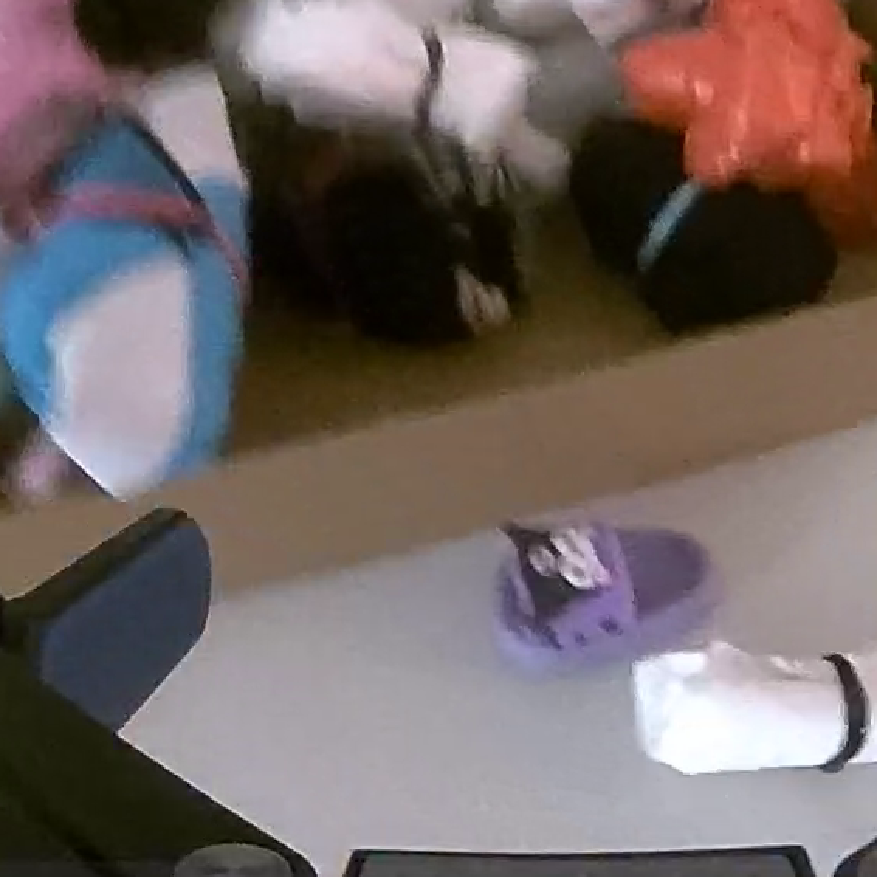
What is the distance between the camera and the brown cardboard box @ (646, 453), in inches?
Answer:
9.6 in
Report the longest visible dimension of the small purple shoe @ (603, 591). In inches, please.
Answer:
1.8 in
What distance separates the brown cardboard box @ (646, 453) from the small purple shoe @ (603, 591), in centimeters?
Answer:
3.9 cm
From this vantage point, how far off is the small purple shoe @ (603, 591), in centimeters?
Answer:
21.4 cm
